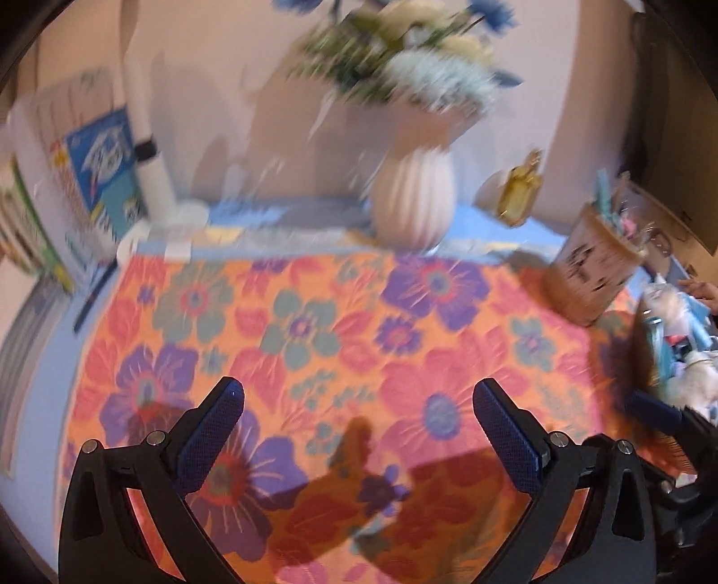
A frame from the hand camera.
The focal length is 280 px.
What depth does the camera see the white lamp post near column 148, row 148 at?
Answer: The camera is separated from the white lamp post near column 148, row 148 by 0.251 m.
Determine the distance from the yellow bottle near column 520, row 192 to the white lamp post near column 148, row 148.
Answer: Measured point to point, the yellow bottle near column 520, row 192 and the white lamp post near column 148, row 148 are 0.542 m apart.
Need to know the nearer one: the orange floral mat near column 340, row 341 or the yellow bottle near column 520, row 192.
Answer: Of the two, the orange floral mat near column 340, row 341 and the yellow bottle near column 520, row 192, the one nearest the camera is the orange floral mat.
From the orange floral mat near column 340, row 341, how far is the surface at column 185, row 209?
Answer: The orange floral mat near column 340, row 341 and the surface at column 185, row 209 are 0.329 m apart.
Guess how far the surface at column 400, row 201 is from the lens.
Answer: The camera sees the surface at column 400, row 201 at a depth of 0.241 m.
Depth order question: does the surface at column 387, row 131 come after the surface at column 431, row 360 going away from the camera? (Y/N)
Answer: Y
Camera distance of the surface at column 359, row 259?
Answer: The distance between the lens and the surface at column 359, row 259 is 0.273 m.
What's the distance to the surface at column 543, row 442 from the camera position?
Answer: The camera is separated from the surface at column 543, row 442 by 0.061 m.
